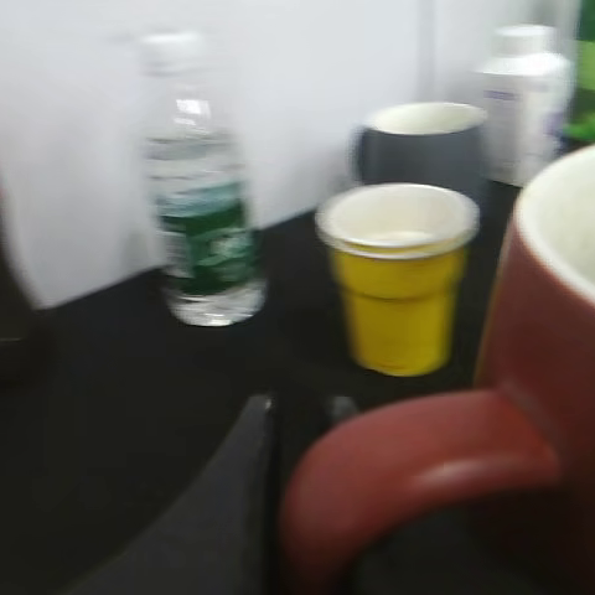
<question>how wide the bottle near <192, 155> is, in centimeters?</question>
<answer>5.6 centimeters</answer>
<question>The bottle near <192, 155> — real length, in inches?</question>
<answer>6.8 inches</answer>
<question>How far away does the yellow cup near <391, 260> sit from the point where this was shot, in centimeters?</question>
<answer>28.3 centimeters</answer>
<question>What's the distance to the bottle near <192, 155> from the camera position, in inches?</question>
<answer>13.5 inches</answer>
